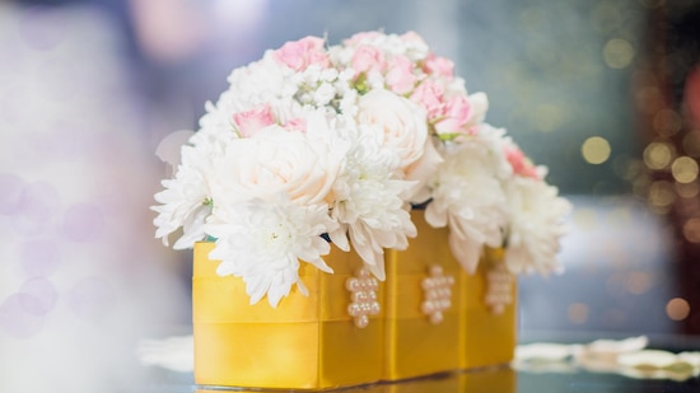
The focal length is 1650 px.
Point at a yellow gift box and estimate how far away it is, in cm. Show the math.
Pixel: (283, 331)
Edge pixels: (194, 323), (382, 338)
Size in pixels = √((382 − 194)² + (338 − 323)²) = 189 px
True size ≈ 9.8 cm
Depth = focal length × true size / size in pixels = 1650 × 9.8 / 189 = 85.6 cm
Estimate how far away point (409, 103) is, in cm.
88.3
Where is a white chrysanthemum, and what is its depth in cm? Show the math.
Pixel: (372, 201)
Edge pixels: (368, 127), (377, 277)
Size in pixels = √((377 − 368)² + (277 − 127)²) = 150 px
True size ≈ 7.6 cm
Depth = focal length × true size / size in pixels = 1650 × 7.6 / 150 = 83.6 cm
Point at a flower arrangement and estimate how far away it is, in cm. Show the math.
Pixel: (351, 165)
Edge pixels: (180, 165), (542, 169)
Size in pixels = √((542 − 180)² + (169 − 165)²) = 362 px
True size ≈ 19.0 cm
Depth = focal length × true size / size in pixels = 1650 × 19.0 / 362 = 86.6 cm
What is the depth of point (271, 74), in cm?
88.7
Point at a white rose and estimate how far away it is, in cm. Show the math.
Pixel: (276, 168)
Edge pixels: (211, 177), (341, 159)
Size in pixels = √((341 − 211)² + (177 − 159)²) = 131 px
True size ≈ 6.4 cm
Depth = focal length × true size / size in pixels = 1650 × 6.4 / 131 = 80.6 cm
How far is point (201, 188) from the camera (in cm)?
84.4
